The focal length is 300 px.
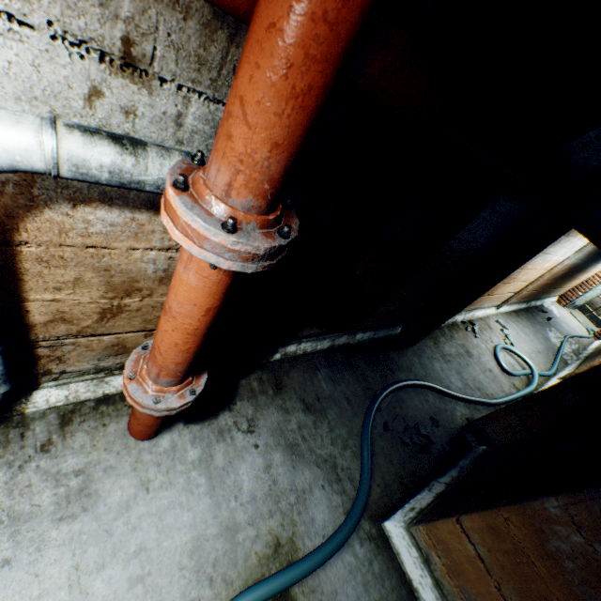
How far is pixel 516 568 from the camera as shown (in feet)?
5.69

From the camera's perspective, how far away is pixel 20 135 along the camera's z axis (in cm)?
70

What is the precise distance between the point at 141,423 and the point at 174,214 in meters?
1.48

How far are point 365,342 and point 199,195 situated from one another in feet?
10.4

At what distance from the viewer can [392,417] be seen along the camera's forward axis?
3.12 meters

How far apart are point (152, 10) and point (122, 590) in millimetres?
2353

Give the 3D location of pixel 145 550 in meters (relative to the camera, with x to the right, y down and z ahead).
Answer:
(-0.84, 1.36, 1.63)

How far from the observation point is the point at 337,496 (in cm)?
232

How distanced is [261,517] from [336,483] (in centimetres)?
67

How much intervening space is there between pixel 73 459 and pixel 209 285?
159 centimetres

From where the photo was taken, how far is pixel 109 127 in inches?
35.1

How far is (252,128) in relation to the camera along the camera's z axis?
25.7 inches

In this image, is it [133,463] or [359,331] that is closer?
[133,463]

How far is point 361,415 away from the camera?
9.64 ft

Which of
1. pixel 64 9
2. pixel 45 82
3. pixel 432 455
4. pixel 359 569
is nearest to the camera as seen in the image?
pixel 64 9

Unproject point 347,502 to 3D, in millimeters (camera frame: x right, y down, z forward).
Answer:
(368, 1570, 2332)

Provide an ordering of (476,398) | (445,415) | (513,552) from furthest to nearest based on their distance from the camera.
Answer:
(476,398) > (445,415) > (513,552)

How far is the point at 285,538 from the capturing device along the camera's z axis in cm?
198

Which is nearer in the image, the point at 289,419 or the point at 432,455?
the point at 289,419

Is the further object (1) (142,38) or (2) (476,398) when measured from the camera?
(2) (476,398)

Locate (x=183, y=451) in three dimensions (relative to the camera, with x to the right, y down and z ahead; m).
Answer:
(-0.78, 1.01, 2.02)

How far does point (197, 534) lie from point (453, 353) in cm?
406

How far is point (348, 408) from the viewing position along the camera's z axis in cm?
292
